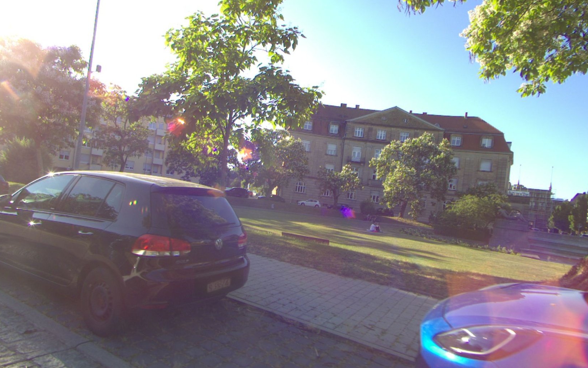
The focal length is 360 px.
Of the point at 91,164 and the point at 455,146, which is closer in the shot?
the point at 91,164

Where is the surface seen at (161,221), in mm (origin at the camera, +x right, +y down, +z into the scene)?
(-1199, 329, 3152)

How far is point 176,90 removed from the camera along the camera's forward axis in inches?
379

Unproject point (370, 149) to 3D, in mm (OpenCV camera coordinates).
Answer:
(15172, -6589, 71604)

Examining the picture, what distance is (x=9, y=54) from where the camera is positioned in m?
12.1

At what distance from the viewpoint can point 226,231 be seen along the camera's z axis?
12.4ft

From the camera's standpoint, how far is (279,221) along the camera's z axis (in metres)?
30.5

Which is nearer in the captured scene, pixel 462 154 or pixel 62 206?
pixel 62 206

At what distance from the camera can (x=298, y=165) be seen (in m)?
49.4

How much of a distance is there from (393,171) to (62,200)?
54.8 metres

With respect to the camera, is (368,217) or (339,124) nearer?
(368,217)

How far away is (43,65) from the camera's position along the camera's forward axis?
13.7 m

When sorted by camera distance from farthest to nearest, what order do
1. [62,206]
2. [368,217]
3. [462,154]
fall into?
[462,154], [368,217], [62,206]

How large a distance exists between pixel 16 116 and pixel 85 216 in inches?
569

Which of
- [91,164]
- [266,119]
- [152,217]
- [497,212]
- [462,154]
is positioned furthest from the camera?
[462,154]

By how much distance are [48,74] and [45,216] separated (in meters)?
11.5

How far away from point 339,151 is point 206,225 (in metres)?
69.6

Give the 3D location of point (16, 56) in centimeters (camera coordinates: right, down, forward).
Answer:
(-986, -436, 1230)

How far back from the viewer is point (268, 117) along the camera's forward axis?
12.5 metres

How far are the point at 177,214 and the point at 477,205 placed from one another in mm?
41811

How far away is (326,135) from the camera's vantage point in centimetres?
7183

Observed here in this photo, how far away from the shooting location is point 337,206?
218ft

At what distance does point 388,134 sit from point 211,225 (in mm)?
71437
